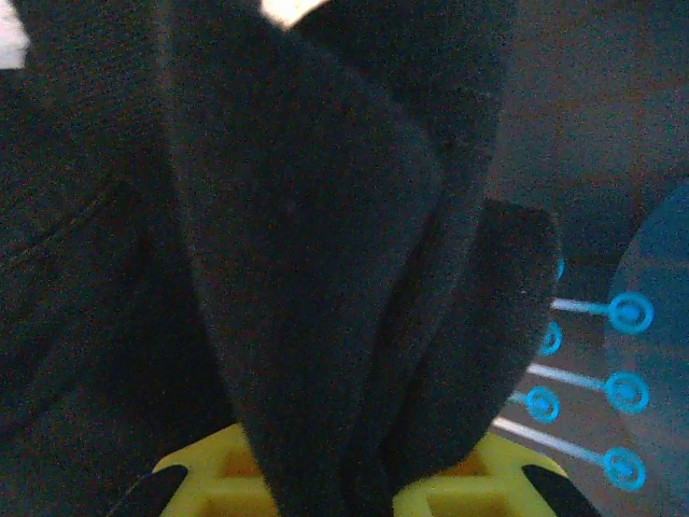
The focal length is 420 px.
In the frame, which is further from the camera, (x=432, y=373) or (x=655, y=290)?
(x=655, y=290)

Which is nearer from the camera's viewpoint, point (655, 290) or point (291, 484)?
point (291, 484)

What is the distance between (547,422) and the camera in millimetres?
218

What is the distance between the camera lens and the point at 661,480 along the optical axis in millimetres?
178

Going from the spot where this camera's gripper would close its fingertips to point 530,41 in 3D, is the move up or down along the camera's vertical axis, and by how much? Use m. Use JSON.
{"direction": "up", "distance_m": 0.149}

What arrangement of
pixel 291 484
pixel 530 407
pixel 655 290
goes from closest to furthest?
pixel 291 484
pixel 655 290
pixel 530 407

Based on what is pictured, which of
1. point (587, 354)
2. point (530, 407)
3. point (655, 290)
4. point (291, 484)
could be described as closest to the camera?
point (291, 484)

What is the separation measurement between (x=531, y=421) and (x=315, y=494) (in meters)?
0.206

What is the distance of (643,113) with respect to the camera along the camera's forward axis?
0.177m

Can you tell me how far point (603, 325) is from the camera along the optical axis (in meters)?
0.195

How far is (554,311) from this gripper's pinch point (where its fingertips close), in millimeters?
158

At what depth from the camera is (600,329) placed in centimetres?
19.6

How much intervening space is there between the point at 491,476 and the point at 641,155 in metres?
0.175

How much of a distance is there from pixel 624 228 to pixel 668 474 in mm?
106

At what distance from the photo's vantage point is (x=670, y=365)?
6.85 inches

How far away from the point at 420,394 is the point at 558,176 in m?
0.180

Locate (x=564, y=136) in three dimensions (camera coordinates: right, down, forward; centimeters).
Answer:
(10.6, -6.1, 20.3)

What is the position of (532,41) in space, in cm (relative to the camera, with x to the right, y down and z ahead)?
(9.6, -11.4, 21.4)

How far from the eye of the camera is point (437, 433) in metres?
0.065

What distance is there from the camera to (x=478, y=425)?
0.067m

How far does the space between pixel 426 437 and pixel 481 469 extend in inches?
0.41

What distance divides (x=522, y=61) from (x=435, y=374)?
0.692 ft

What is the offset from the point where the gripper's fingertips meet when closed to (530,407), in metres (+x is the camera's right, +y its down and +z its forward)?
(0.098, 0.043, 0.133)

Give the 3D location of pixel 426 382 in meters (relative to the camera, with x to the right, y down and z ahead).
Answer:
(0.013, 0.019, 0.066)

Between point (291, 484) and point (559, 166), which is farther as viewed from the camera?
point (559, 166)

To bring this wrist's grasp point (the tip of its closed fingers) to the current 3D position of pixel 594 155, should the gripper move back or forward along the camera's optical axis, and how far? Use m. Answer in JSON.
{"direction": "forward", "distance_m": 0.100}

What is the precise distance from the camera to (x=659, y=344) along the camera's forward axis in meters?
0.177
